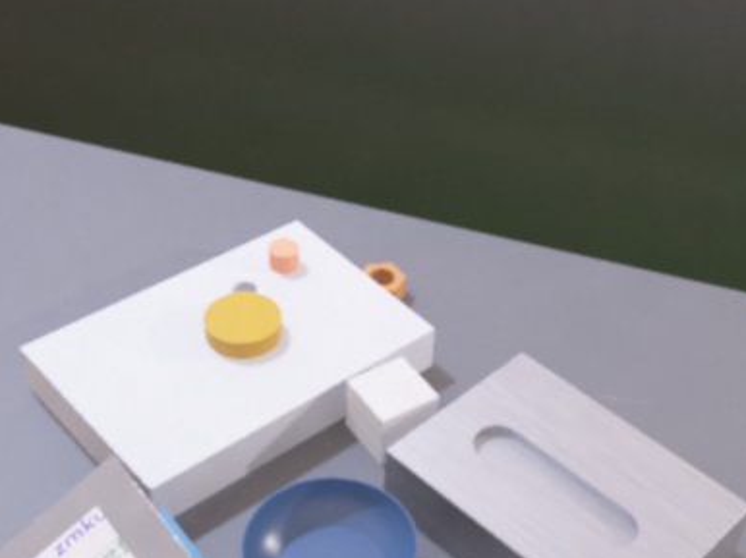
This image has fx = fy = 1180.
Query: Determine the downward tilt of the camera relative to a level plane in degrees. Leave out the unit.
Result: 40
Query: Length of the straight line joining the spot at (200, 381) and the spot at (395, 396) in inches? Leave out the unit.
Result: 4
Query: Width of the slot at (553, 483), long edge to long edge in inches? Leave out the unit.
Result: 1
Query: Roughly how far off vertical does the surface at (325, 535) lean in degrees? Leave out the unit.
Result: 88
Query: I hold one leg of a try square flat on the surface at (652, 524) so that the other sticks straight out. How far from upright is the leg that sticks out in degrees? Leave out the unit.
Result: 0
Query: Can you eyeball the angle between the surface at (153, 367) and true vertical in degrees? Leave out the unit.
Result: 90
